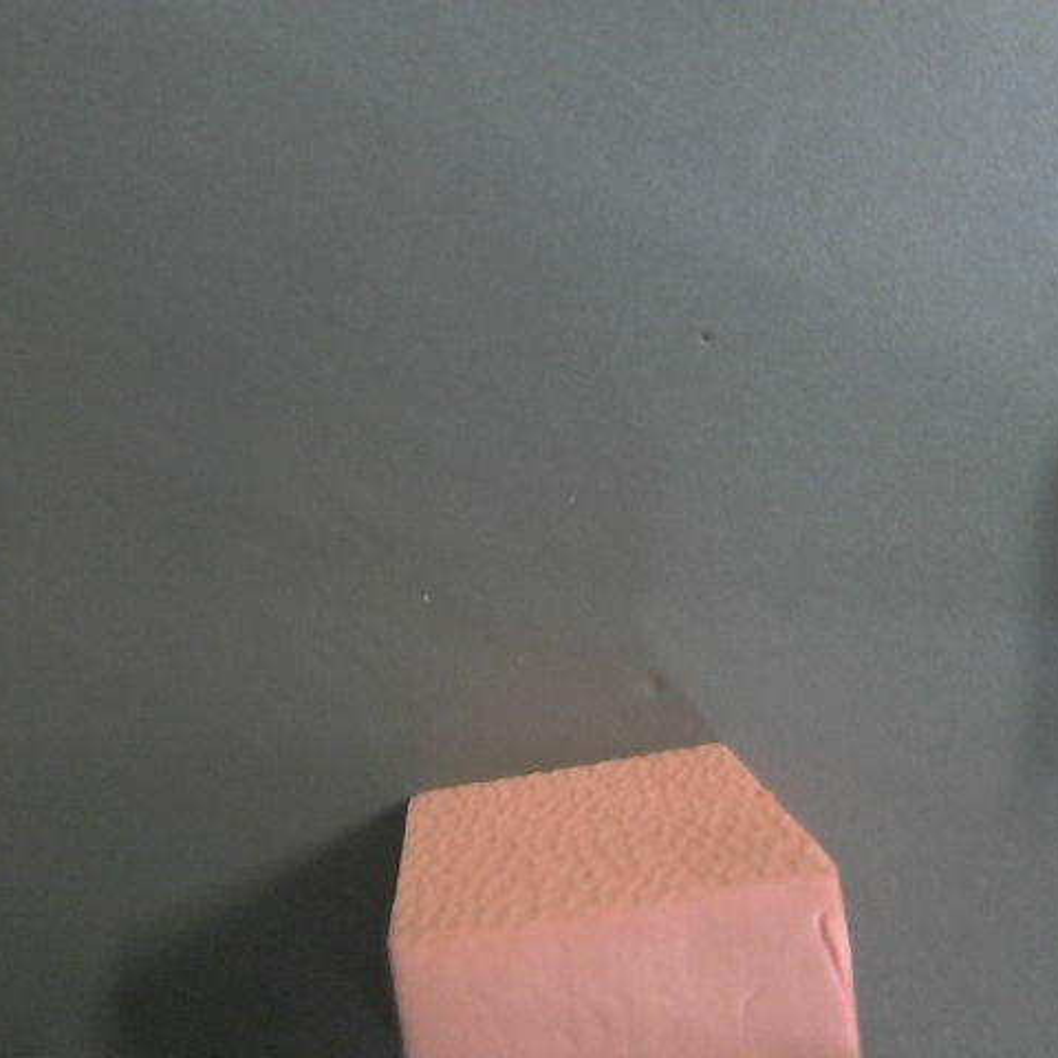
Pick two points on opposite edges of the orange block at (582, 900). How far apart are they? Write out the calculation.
True size ≈ 6.1 cm
Endpoints: (395, 900), (843, 900)
Size in pixels = 843 − 395 = 448 px
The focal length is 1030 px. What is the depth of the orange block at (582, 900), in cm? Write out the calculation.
Depth = focal length × true size ÷ size in pixels = 1030 × 6.1 ÷ 448 = 14.0 cm
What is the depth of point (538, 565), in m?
0.19
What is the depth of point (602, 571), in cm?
19.0
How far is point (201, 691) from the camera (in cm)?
18.8
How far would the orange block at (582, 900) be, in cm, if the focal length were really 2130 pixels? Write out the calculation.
Depth = focal length × true size ÷ size in pixels = 2130 × 6.1 ÷ 448 = 29.0 cm
